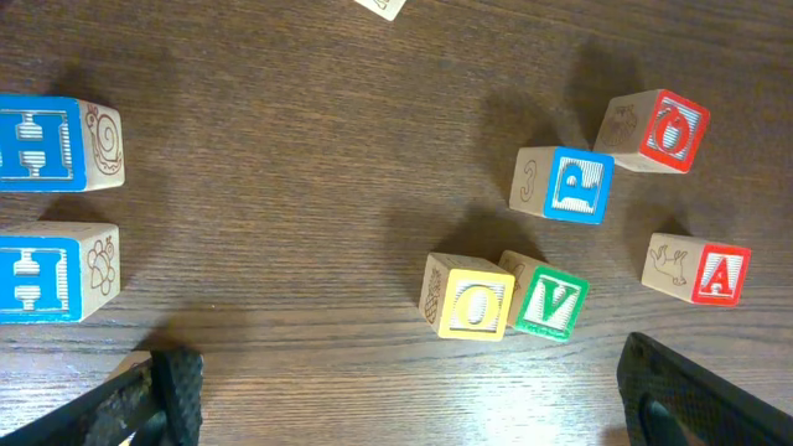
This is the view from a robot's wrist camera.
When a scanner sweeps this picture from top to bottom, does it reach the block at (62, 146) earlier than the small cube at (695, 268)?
yes
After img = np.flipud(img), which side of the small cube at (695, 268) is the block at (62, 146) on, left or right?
left
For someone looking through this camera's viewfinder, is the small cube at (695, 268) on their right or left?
right
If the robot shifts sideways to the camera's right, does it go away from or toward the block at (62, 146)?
away from
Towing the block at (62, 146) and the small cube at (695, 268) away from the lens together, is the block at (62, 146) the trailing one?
yes
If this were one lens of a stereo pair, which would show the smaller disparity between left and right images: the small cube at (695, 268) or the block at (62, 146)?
the small cube
